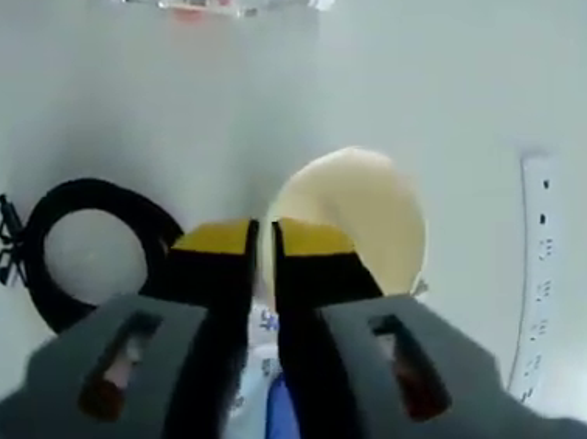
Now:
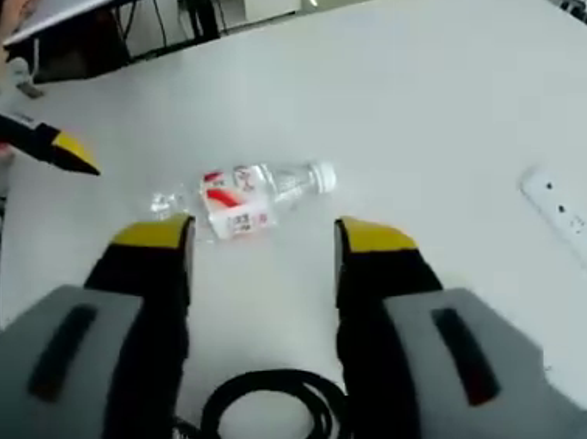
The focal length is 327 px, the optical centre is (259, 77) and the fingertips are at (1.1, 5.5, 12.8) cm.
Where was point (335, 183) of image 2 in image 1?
[332, 2]
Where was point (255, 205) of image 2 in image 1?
out of view
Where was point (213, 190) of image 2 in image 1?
out of view
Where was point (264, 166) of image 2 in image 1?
out of view
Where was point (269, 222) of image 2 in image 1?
[231, 8]
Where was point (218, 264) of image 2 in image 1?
[141, 33]
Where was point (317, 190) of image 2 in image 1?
out of view
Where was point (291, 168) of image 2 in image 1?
out of view
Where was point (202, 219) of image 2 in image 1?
out of view
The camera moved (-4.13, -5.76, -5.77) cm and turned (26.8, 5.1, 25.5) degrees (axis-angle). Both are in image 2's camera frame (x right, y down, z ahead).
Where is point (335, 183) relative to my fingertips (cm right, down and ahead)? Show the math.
Same point in image 1: (332, 2)
Lens distortion: too large to triangulate
Estimated depth ≈ 27.9 cm
Right of the camera ≈ 6.9 cm
Down from the camera ≈ 9.6 cm
Offset = (right, down, depth) − fingertips = (6.9, 9.6, 27.9) − (1.1, 5.5, 12.8) = (5.8, 4.1, 15.1) cm
Is that point where the fingertips would close? no
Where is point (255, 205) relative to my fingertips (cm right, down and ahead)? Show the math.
Same point in image 1: out of view, so can't triangulate
Estimated depth ≈ 24.9 cm
Right of the camera ≈ -0.3 cm
Down from the camera ≈ 10.4 cm
Offset = (right, down, depth) − fingertips = (-0.3, 10.4, 24.9) − (1.1, 5.5, 12.8) = (-1.4, 4.9, 12.1) cm
Is that point where the fingertips would close? no
